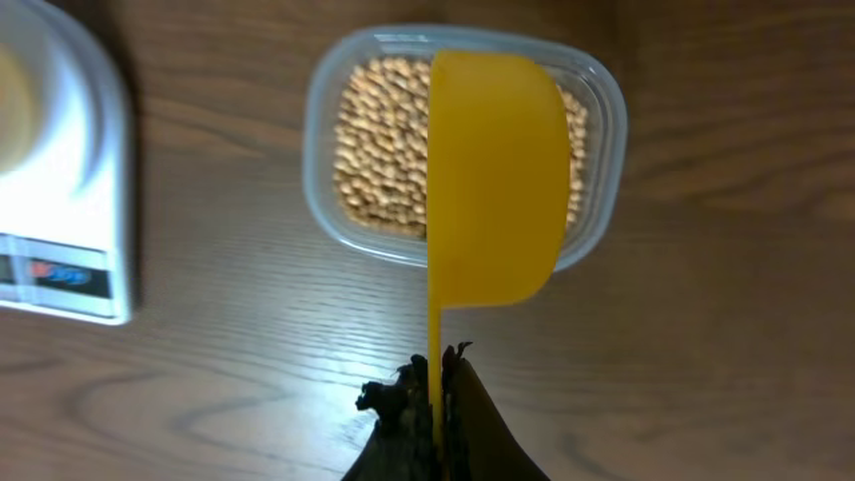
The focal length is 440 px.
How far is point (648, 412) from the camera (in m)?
0.32
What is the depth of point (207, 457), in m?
0.36
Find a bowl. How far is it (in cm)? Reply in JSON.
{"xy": [580, 74], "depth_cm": 21.5}
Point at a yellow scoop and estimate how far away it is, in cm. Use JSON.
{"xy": [497, 128], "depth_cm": 8.5}
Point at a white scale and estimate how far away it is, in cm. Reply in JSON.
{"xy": [67, 222], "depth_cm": 29.8}
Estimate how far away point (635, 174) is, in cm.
28.4
